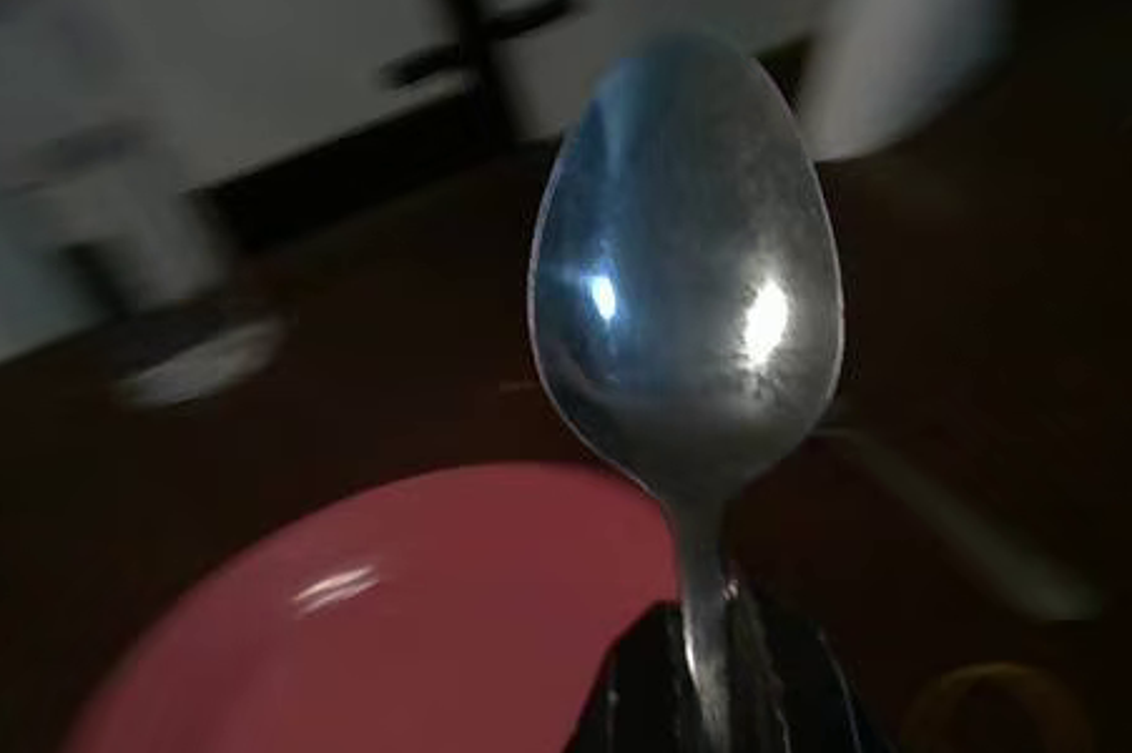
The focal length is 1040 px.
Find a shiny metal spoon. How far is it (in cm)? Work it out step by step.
Position in the image: (683, 259)
Opposite edges: (558, 411), (824, 411)
Size in pixels = 824 - 558 = 266 px
Actual size ≈ 3.1 cm
Distance = focal length × actual size / size in pixels = 1040 × 3.1 / 266 = 12.1 cm
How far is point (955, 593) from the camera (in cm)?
28.4
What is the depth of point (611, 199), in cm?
12.3
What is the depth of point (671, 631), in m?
0.10
